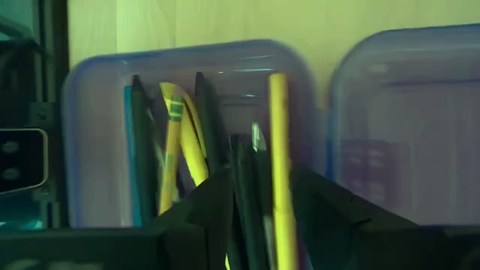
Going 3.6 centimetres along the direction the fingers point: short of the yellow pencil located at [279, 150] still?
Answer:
no
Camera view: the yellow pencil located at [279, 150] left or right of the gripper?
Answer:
right
